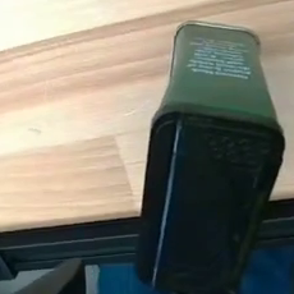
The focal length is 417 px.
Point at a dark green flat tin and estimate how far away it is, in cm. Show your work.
Pixel: (208, 153)
Endpoints: (147, 157), (271, 190)
Apparent span = √((271 - 147)² + (190 - 157)²) = 128 px
Real span ≈ 3.1 cm
Distance from the camera = focal length × real span / apparent span = 417 × 3.1 / 128 = 10.1 cm
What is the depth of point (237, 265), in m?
0.116
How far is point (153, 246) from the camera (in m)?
0.116
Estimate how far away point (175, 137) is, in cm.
9.5
